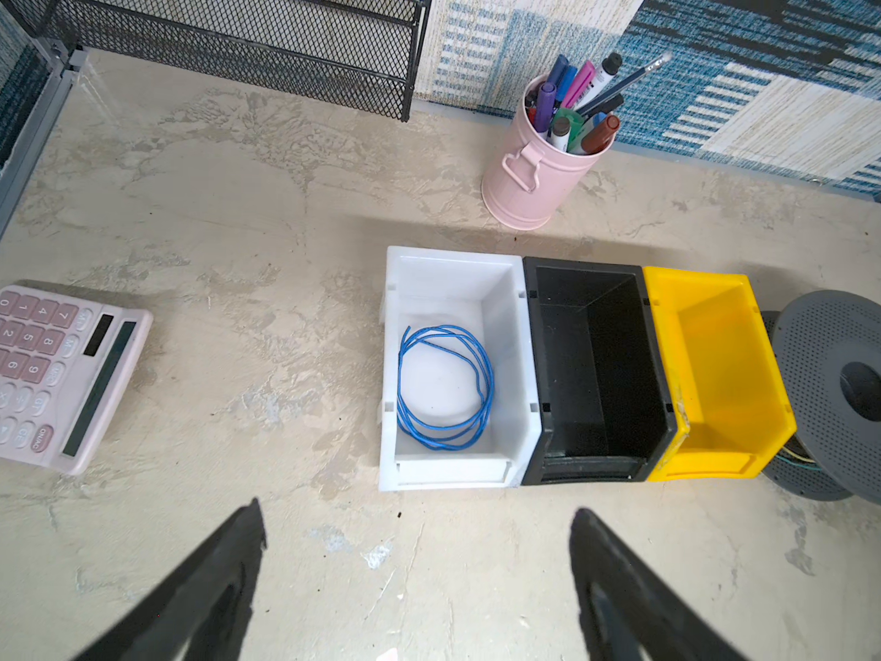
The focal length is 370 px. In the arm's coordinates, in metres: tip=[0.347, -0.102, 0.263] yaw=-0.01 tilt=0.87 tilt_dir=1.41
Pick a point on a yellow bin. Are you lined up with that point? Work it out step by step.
Yellow bin: pixel (736, 421)
Where the gripper would land, going straight down: (360, 497)
Offset right in the picture: about 0.358 m
Offset up in the picture: about 0.062 m
Picture right, in the arm's axes = (cos(yaw), sin(yaw)) = (cos(-0.01), sin(-0.01)) = (1.000, -0.010)
Picture up, in the arm's axes = (-sin(yaw), cos(yaw)) = (0.010, 1.000)
Move = offset right * picture right + offset up * picture up = 0.358 * (1.000, -0.010) + 0.062 * (0.010, 1.000) = (0.359, 0.058) m
New position = tip + move = (0.347, -0.102) + (0.359, 0.058) = (0.706, -0.044) m
Length of the move = sqrt(0.359^2 + 0.058^2) = 0.364 m
Lined up (within 0.02 m)? 0.364 >= 0.02, so no
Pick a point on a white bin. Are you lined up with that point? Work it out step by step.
White bin: pixel (464, 290)
Where the gripper would land, going straight down: (360, 497)
Offset right in the picture: about 0.089 m
Offset up in the picture: about 0.174 m
Picture right, in the arm's axes = (cos(yaw), sin(yaw)) = (cos(-0.01), sin(-0.01)) = (1.000, -0.010)
Picture up, in the arm's axes = (-sin(yaw), cos(yaw)) = (0.010, 1.000)
Move = offset right * picture right + offset up * picture up = 0.089 * (1.000, -0.010) + 0.174 * (0.010, 1.000) = (0.091, 0.173) m
New position = tip + move = (0.347, -0.102) + (0.091, 0.173) = (0.438, 0.071) m
Length of the move = sqrt(0.091^2 + 0.173^2) = 0.195 m
Lined up (within 0.02 m)? 0.195 >= 0.02, so no
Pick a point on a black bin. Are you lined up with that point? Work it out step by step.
Black bin: pixel (608, 418)
Where the gripper would land, going straight down: (360, 497)
Offset right in the picture: about 0.241 m
Offset up in the picture: about 0.065 m
Picture right, in the arm's axes = (cos(yaw), sin(yaw)) = (cos(-0.01), sin(-0.01)) = (1.000, -0.010)
Picture up, in the arm's axes = (-sin(yaw), cos(yaw)) = (0.010, 1.000)
Move = offset right * picture right + offset up * picture up = 0.241 * (1.000, -0.010) + 0.065 * (0.010, 1.000) = (0.242, 0.063) m
New position = tip + move = (0.347, -0.102) + (0.242, 0.063) = (0.589, -0.039) m
Length of the move = sqrt(0.242^2 + 0.063^2) = 0.250 m
Lined up (within 0.02 m)? 0.250 >= 0.02, so no
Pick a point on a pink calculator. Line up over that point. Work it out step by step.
Pink calculator: pixel (24, 400)
Where the gripper would land, going straight down: (360, 497)
Offset right in the picture: about -0.258 m
Offset up in the picture: about 0.065 m
Picture right, in the arm's axes = (cos(yaw), sin(yaw)) = (cos(-0.01), sin(-0.01)) = (1.000, -0.010)
Picture up, in the arm's axes = (-sin(yaw), cos(yaw)) = (0.010, 1.000)
Move = offset right * picture right + offset up * picture up = -0.258 * (1.000, -0.010) + 0.065 * (0.010, 1.000) = (-0.257, 0.068) m
New position = tip + move = (0.347, -0.102) + (-0.257, 0.068) = (0.090, -0.034) m
Length of the move = sqrt((-0.257)^2 + 0.068^2) = 0.266 m
Already lined up (within 0.02 m)? 0.266 >= 0.02, so no
